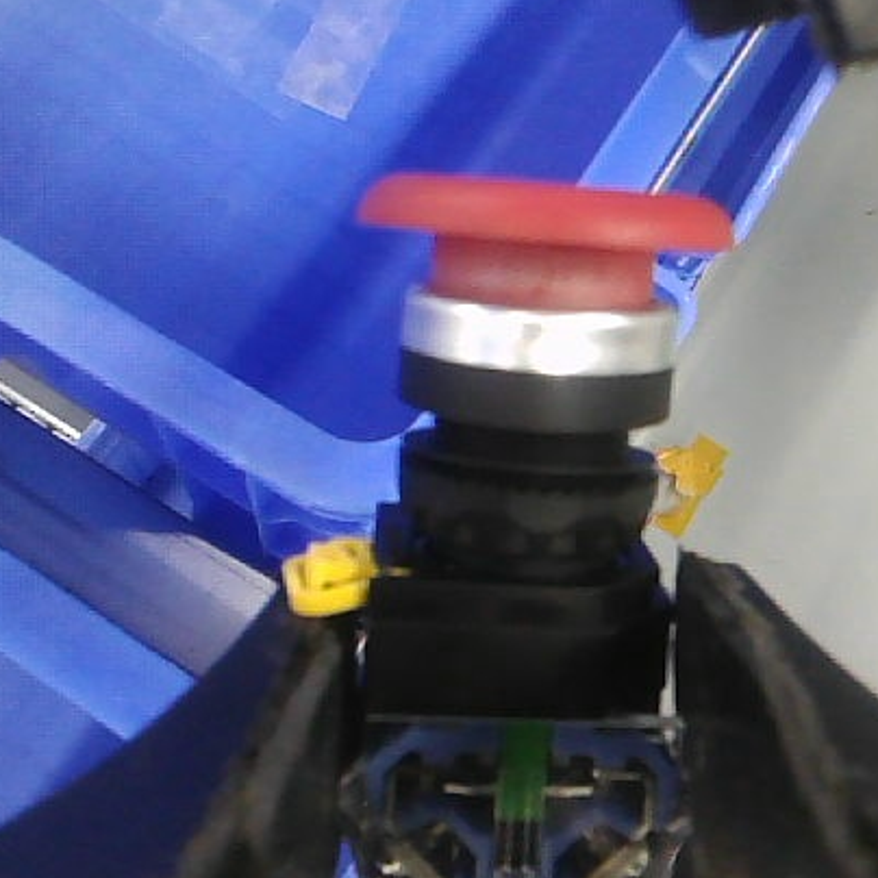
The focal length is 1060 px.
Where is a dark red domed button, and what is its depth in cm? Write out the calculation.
Position in the image: (529, 246)
Endpoints: (538, 307), (549, 183)
Span in the image = √((549 − 538)² + (307 − 183)²) = 124 px
Actual span ≈ 1.2 cm
Depth = focal length × actual span / span in the image = 1060 × 1.2 / 124 = 10.3 cm
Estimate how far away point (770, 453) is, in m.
1.320
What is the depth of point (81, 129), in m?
0.412
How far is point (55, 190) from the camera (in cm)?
40.1
